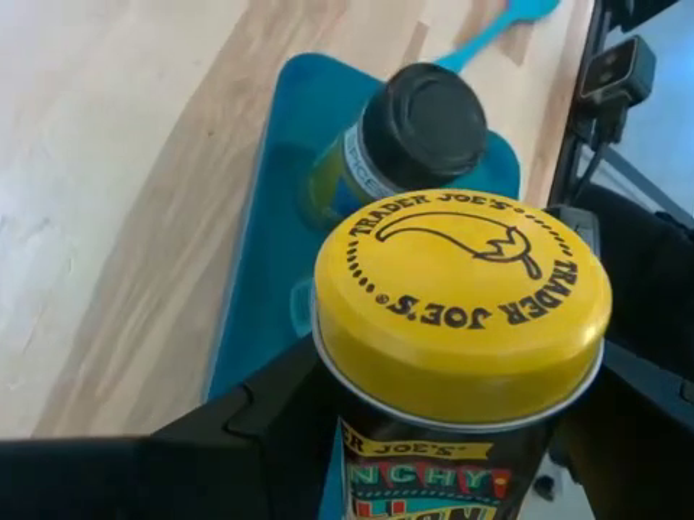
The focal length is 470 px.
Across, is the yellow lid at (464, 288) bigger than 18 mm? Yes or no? yes
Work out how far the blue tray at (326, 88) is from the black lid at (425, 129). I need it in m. 0.127 m
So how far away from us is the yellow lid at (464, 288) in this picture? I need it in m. That's 0.068 m.
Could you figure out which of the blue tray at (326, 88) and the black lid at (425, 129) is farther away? The blue tray.
